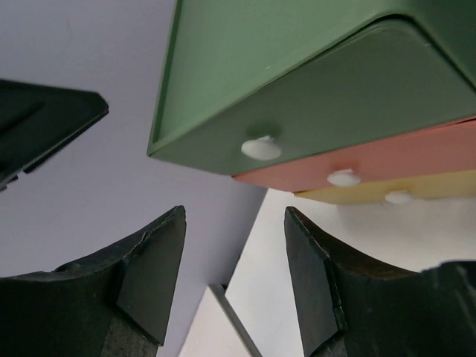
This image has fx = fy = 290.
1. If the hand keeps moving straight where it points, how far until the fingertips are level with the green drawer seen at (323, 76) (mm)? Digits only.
6
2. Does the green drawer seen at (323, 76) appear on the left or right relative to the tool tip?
right
